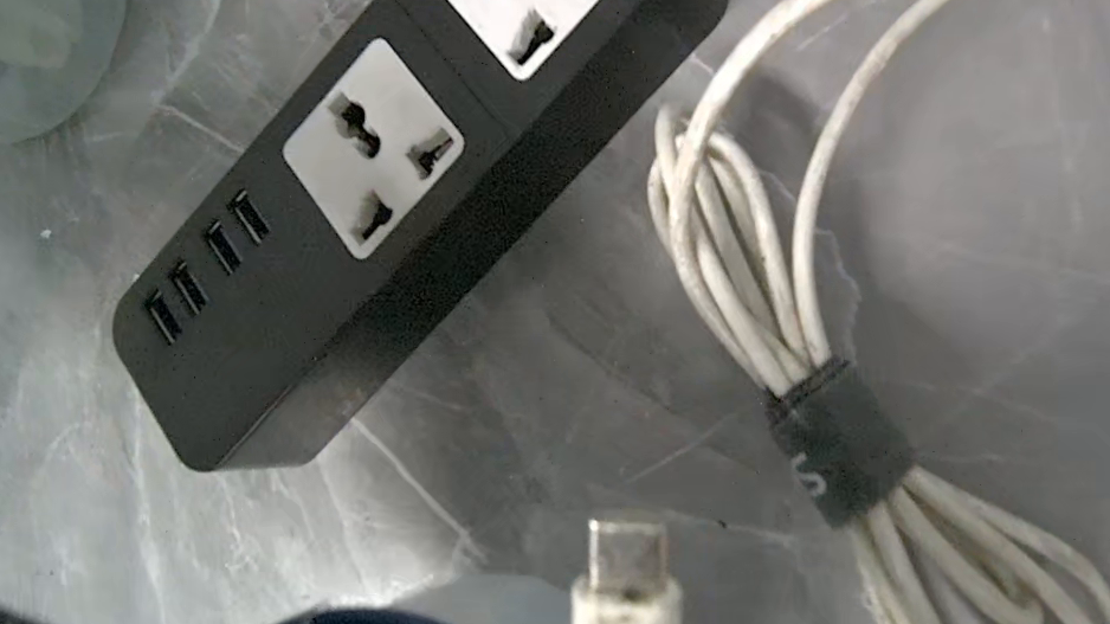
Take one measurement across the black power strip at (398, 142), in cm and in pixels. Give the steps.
True span ≈ 5.7 cm
Edge pixels: (317, 66), (509, 245)
Span in pixels = sqrt((509 - 317)^2 + (245 - 66)^2) = 262 px
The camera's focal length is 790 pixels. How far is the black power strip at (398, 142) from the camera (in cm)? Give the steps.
Depth = focal length * true span / span in pixels = 790 * 5.7 / 262 = 17.2 cm
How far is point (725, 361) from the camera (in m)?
0.176
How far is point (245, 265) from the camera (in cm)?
18.0
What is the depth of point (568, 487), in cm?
18.4
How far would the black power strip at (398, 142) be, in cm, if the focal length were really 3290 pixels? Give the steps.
Depth = focal length * true span / span in pixels = 3290 * 5.7 / 262 = 71.6 cm
